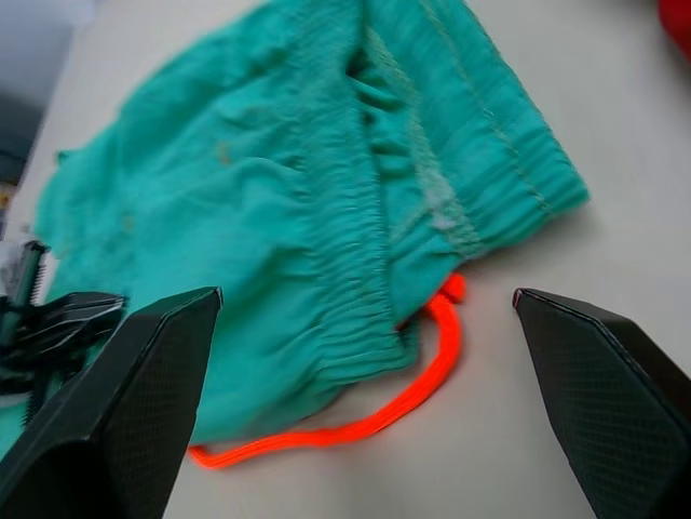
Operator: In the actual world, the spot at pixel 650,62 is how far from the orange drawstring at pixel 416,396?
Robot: 9.9 cm.
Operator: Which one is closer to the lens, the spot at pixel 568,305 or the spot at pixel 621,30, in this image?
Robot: The spot at pixel 568,305.
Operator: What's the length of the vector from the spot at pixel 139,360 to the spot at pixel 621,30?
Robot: 12.9 cm.
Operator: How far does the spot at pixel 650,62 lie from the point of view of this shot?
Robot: 10.0 cm.
